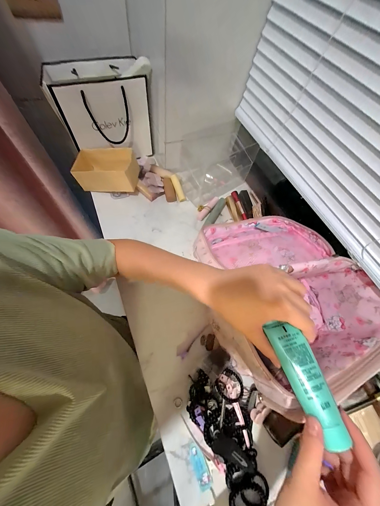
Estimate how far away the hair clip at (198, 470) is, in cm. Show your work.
Edge pixels: (190, 443), (209, 489)
True size: about 7.4 cm
Size in the image = sqrt((209 - 190)^2 + (489 - 443)^2) = 50 px
Focal length: about 190 px
Depth = focal length * true size / size in the image = 190 * 7.4 / 50 = 28.1 cm
